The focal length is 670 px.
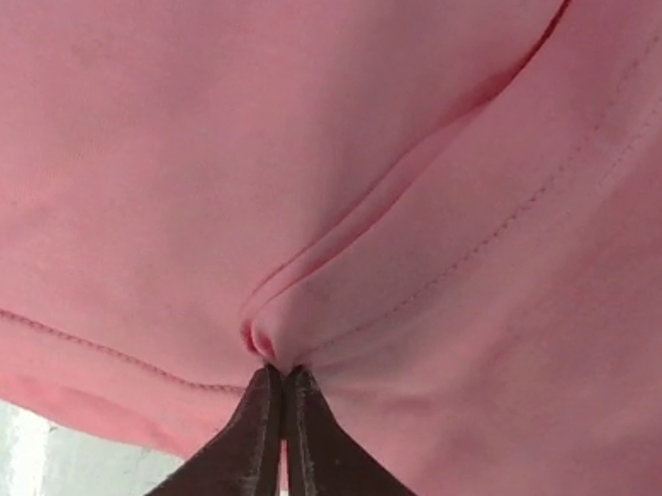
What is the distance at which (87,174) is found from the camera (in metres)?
0.126

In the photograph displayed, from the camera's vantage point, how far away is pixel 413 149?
127mm

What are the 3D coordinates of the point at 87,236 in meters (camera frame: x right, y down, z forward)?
(-0.050, -0.002, 0.135)

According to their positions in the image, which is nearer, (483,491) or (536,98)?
(536,98)

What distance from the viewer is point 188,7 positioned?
109 millimetres

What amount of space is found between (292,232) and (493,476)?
0.277 ft

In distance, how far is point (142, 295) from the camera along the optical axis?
0.142 metres

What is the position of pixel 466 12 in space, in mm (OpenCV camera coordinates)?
(23, -39, 116)

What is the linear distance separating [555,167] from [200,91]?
2.59 inches

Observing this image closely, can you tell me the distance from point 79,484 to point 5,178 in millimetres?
106

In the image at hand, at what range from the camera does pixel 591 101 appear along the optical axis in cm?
12.2

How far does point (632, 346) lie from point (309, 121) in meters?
0.086

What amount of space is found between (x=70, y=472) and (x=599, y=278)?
0.502 ft

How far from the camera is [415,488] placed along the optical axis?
0.169 meters

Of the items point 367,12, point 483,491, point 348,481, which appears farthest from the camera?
point 483,491

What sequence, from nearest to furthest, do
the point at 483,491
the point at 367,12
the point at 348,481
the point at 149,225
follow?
1. the point at 348,481
2. the point at 367,12
3. the point at 149,225
4. the point at 483,491

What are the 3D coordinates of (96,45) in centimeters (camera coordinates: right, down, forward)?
(-3.9, -3.4, 11.2)

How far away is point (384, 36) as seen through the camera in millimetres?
114

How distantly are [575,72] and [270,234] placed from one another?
0.063 m

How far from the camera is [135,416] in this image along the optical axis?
172mm

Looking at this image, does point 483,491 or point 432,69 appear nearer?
point 432,69

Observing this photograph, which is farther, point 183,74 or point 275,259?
point 275,259

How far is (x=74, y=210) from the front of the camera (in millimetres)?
131
